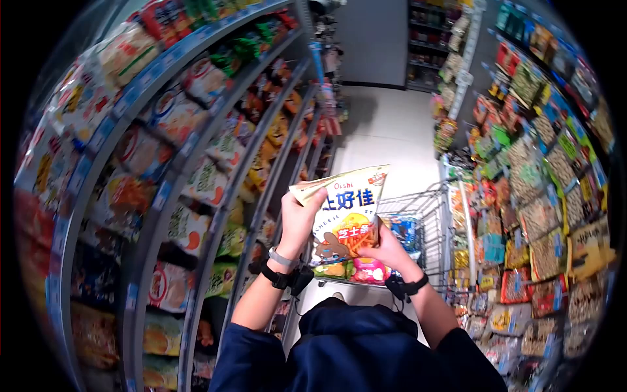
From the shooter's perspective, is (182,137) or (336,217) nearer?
(336,217)

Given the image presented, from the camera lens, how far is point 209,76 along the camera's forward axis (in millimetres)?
490

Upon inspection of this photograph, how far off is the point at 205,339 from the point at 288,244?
733mm

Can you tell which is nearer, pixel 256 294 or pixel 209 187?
pixel 256 294

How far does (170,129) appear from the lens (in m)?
0.43

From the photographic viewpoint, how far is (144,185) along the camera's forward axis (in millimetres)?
419

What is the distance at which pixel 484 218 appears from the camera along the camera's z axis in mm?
910

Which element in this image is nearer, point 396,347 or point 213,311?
point 396,347

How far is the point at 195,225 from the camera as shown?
22.25 inches

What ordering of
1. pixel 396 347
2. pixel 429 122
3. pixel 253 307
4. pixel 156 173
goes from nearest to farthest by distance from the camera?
pixel 396 347, pixel 253 307, pixel 156 173, pixel 429 122

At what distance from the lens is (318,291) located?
4.786 feet

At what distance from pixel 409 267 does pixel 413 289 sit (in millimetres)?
57

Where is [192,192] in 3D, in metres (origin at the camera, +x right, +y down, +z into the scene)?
(-0.414, -0.040, 0.568)

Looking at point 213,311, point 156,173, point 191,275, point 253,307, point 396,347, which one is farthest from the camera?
point 213,311

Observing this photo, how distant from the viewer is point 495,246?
2.630ft

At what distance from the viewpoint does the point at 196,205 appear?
0.65 meters

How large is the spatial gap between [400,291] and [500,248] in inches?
36.34

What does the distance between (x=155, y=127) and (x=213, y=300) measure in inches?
28.83

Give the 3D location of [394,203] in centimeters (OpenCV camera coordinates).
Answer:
(40.0, -0.6, 100.6)

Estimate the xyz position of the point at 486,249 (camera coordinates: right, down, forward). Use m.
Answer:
(0.967, 0.258, 0.831)

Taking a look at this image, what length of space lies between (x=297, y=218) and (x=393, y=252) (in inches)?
8.57

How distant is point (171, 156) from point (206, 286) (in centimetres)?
46.2

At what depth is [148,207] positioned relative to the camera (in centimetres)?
43.2
